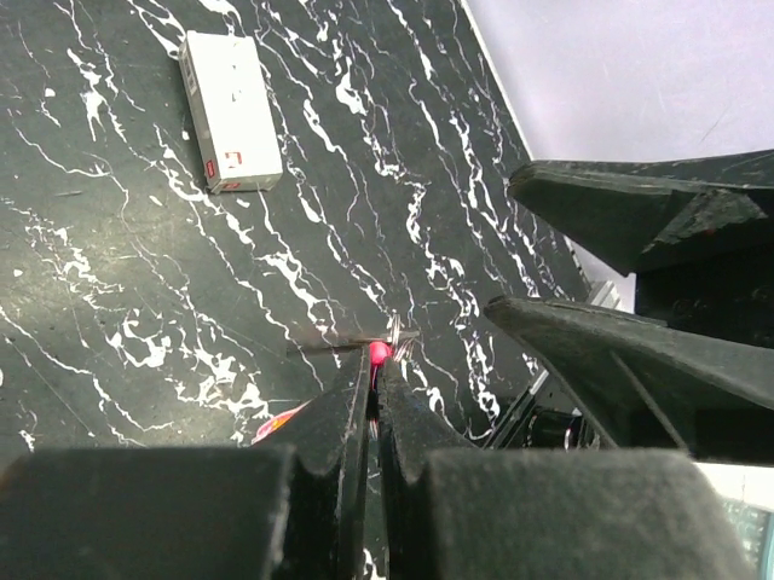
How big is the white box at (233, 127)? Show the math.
Physical size ≈ 11.8 cm
Edges: (213, 36), (248, 190)
Apparent size = √((248 - 213)² + (190 - 36)²) = 158 px
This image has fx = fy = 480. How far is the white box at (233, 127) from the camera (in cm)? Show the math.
Distance = focal length × physical size / apparent size = 480 × 11.8 / 158 = 35.8 cm
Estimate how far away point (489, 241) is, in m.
0.589
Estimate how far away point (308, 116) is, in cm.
44.4
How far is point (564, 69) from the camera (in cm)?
60.5
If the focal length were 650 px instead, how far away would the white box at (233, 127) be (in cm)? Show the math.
Distance = focal length × physical size / apparent size = 650 × 11.8 / 158 = 48.5 cm
